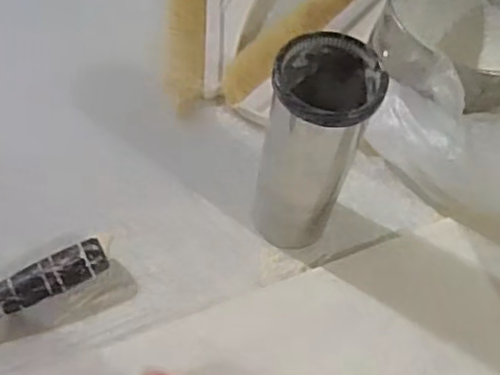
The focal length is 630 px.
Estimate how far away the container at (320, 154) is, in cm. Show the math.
Edges: (351, 36), (260, 236)
Real span ≈ 17.1 cm
Apparent span = √((351 − 260)² + (236 − 36)²) = 220 px
Depth = focal length × real span / apparent span = 630 × 17.1 / 220 = 49.0 cm
